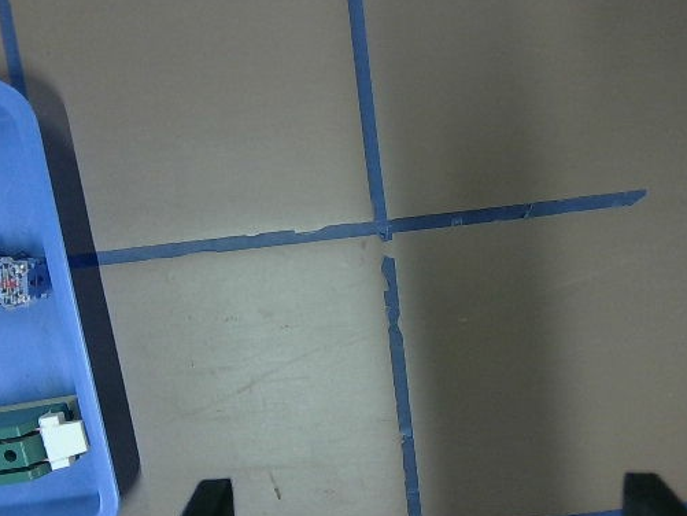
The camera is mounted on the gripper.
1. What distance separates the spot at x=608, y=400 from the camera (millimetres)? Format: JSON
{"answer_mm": 460}
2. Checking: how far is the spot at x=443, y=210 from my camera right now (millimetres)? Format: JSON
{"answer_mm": 447}
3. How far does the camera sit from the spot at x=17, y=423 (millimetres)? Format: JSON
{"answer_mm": 449}
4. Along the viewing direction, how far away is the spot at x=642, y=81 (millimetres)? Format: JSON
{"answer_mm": 424}
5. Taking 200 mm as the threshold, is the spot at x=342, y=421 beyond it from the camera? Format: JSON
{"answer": true}
